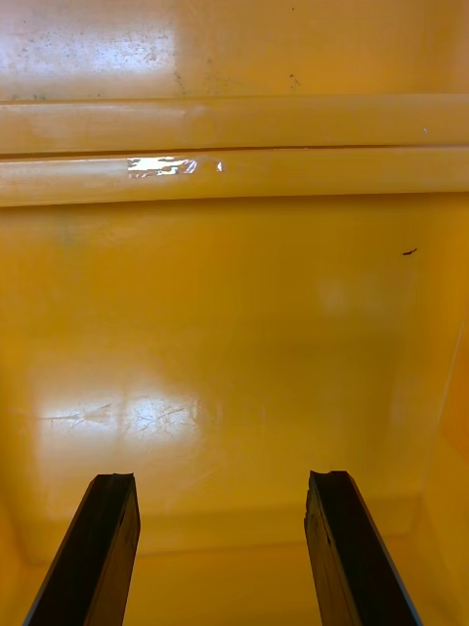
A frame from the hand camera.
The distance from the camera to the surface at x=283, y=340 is 22.7 cm.
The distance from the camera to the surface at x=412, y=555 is 28.6 cm.
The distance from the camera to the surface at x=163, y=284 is 20.9 cm.
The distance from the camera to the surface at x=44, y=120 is 11.9 cm.
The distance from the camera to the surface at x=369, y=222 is 20.2 cm.
